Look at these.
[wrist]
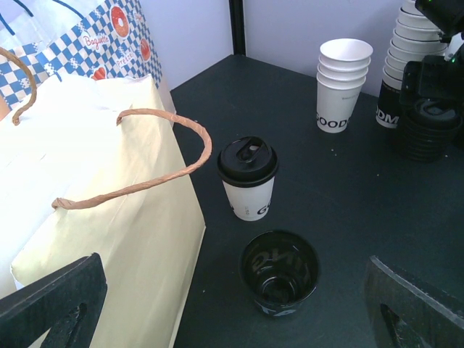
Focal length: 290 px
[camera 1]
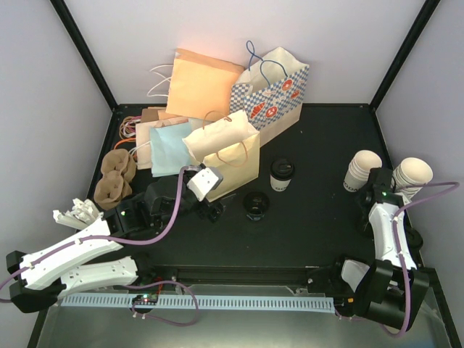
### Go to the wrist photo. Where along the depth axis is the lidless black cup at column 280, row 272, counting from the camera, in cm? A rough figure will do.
approximately 38 cm

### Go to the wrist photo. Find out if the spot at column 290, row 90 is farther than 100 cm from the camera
no

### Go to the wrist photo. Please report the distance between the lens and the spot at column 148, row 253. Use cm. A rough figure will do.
approximately 26 cm

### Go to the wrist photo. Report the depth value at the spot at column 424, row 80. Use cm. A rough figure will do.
approximately 38 cm

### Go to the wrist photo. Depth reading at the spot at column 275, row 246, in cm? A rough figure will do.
approximately 36 cm

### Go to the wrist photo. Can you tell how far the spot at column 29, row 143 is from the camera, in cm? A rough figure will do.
approximately 25 cm

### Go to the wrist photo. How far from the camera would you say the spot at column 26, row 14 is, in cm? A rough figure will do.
approximately 41 cm

